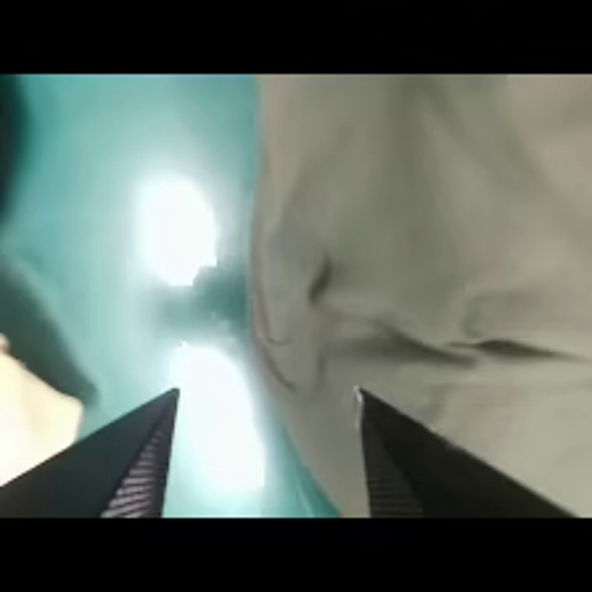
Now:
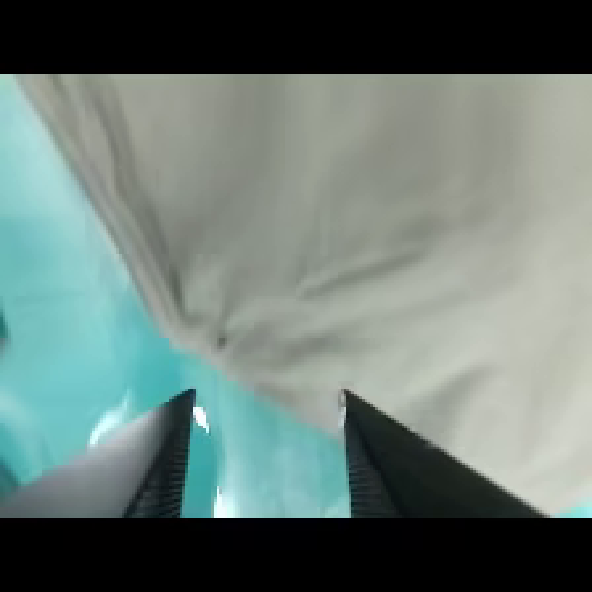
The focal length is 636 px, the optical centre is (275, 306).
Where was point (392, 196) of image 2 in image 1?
out of view
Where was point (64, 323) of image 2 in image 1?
out of view
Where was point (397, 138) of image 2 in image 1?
out of view
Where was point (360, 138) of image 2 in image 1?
out of view
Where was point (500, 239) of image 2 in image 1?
out of view
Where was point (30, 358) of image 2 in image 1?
out of view
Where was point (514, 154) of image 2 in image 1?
out of view
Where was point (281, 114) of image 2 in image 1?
out of view
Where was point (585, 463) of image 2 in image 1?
out of view
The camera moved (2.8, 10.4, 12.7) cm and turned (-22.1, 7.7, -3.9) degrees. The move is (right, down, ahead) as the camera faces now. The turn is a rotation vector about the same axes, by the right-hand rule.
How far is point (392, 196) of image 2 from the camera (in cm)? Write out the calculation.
Same point in image 1: out of view, so can't triangulate
Depth ≈ 24.7 cm
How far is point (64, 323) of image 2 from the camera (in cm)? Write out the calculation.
Same point in image 1: out of view, so can't triangulate
Depth ≈ 26.3 cm
